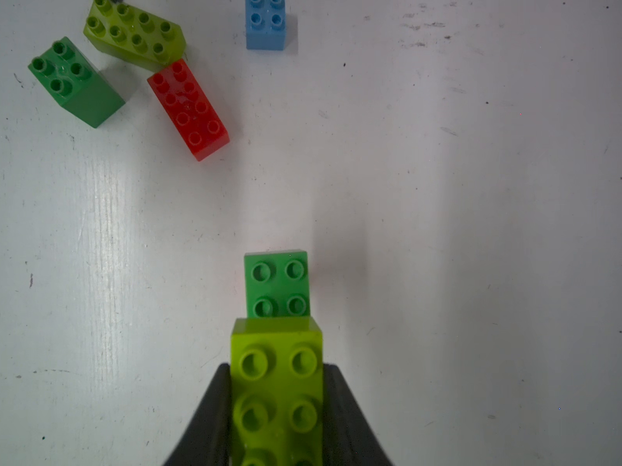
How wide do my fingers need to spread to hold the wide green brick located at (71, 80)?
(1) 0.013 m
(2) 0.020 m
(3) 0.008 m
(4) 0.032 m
4
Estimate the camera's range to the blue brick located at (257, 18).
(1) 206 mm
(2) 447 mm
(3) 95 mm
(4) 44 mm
1
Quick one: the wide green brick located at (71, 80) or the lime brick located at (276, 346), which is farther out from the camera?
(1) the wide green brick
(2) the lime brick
1
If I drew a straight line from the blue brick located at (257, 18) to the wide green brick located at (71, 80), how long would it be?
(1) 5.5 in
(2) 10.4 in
1
